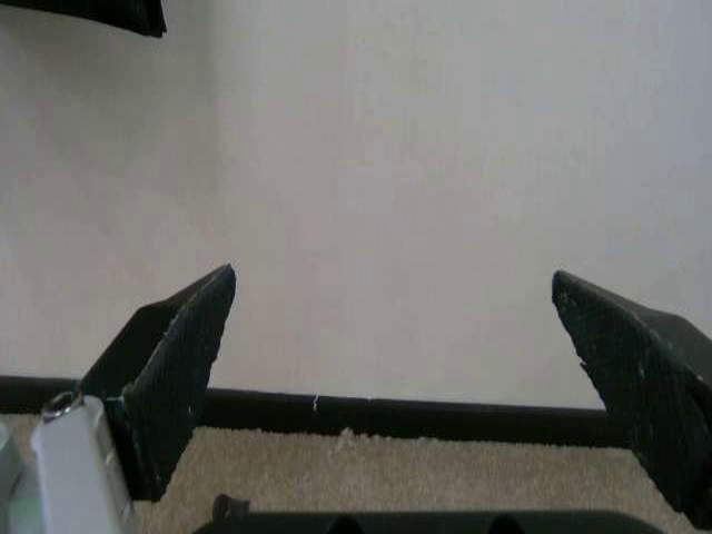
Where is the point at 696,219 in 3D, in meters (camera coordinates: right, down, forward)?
(0.396, -0.042, 0.408)

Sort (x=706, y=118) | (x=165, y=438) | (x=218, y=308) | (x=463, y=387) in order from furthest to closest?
(x=463, y=387) → (x=706, y=118) → (x=218, y=308) → (x=165, y=438)

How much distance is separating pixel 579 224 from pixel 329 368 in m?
0.337

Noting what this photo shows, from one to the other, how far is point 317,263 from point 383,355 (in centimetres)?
13.5

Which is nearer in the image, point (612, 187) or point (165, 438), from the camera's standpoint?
point (165, 438)

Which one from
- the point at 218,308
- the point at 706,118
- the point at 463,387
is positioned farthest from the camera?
the point at 463,387

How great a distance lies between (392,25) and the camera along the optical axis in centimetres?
34.6

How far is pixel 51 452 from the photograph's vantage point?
2.40 inches

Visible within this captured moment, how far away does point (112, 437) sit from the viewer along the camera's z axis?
0.228 feet

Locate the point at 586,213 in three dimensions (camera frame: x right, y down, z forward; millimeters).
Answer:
(269, -48, 409)

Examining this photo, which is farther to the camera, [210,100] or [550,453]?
[550,453]

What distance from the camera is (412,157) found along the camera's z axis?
1.282ft

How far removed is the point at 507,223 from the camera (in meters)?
0.416

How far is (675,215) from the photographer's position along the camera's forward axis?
0.407m

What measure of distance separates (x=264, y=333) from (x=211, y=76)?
24.1 cm

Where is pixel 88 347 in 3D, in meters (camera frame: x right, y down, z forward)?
(-0.362, 0.081, 0.489)

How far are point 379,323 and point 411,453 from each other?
0.161 metres

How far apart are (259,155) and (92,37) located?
179 mm

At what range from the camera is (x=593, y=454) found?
0.529 meters

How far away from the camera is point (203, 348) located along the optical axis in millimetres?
98

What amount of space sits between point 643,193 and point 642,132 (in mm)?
53

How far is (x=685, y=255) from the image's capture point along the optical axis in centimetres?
42.5

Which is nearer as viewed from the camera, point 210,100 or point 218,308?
point 218,308
